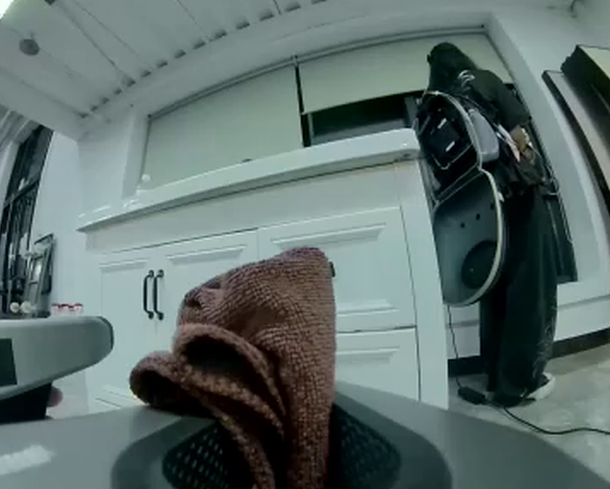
<question>Figure out whether the spot at (405, 371) or the spot at (241, 296) is nearer the camera. Answer in a sentence.</question>
<answer>In the comparison between the spot at (241, 296) and the spot at (405, 371), the closer to the camera is the spot at (241, 296).</answer>
<question>16 centimeters: is the cloth located at (263, 390) farther than that from the camera? Write 1 for yes and 0 for no.</question>
<answer>0</answer>
<question>Quick one: the spot at (183, 272) or the spot at (257, 443), which is farther out from the camera? Answer in a sentence.</question>
<answer>Depth comparison of the spot at (257, 443) and the spot at (183, 272): the farther is the spot at (183, 272).</answer>
